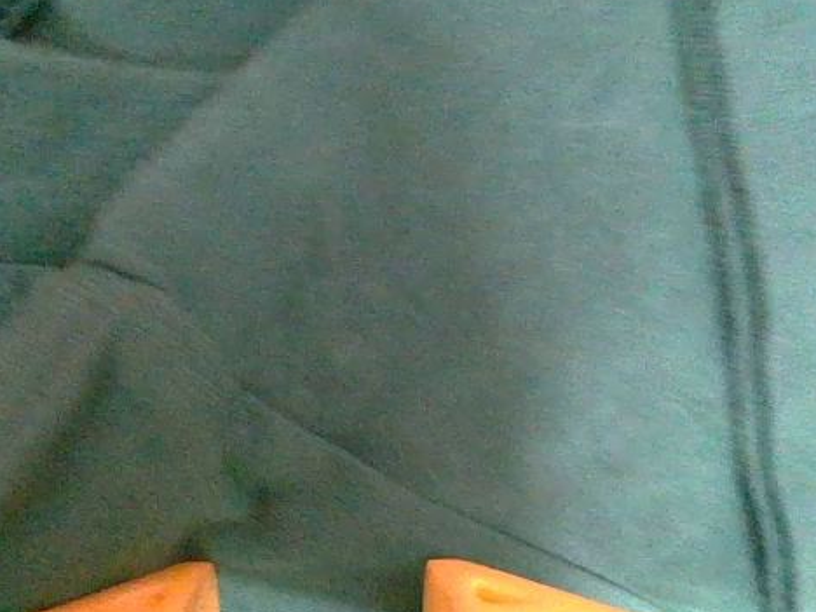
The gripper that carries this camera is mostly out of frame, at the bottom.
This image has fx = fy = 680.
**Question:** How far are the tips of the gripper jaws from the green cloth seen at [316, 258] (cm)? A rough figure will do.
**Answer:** 5cm.

